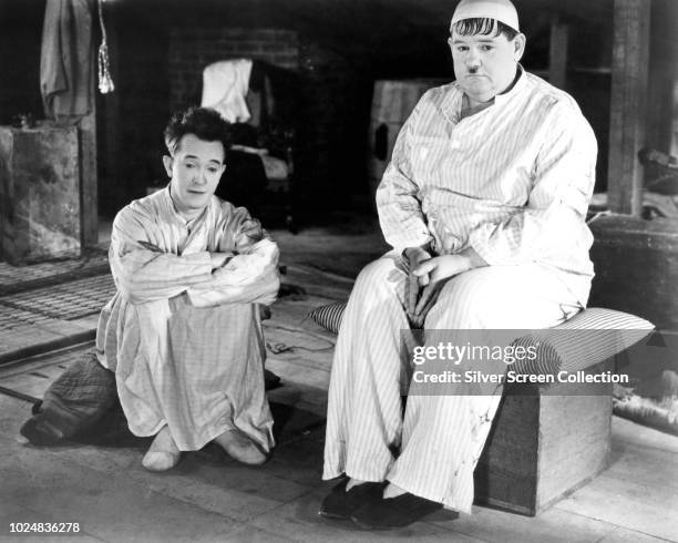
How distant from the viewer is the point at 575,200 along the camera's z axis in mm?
3244

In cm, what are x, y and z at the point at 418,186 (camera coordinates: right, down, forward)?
(28, -30, 357)

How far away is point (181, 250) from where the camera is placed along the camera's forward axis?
11.9 ft

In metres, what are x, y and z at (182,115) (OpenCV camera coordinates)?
(-0.57, -0.56, 3.66)

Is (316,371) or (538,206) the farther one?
(316,371)

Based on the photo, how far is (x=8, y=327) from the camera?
5312 millimetres

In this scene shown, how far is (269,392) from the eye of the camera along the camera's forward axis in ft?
14.4

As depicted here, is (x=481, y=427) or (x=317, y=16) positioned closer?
(x=481, y=427)

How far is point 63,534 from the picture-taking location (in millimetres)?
2986

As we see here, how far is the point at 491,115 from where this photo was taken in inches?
131

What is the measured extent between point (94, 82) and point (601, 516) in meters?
6.04

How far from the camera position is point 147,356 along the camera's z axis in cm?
354

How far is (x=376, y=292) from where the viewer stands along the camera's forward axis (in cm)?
322

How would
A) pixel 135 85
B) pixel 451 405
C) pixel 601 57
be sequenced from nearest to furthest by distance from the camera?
1. pixel 451 405
2. pixel 601 57
3. pixel 135 85

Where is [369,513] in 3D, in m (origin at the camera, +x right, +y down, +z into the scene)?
(0.09, 0.73, 3.04)

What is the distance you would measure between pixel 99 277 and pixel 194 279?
339 cm

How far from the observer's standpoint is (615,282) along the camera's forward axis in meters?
4.82

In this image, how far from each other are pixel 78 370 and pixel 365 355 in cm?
125

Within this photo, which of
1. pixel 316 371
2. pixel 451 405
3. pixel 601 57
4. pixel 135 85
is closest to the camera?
pixel 451 405

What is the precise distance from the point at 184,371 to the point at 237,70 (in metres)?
5.53

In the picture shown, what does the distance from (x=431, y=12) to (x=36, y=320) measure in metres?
4.46

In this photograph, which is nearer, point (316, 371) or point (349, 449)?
point (349, 449)

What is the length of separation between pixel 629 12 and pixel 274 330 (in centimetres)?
298
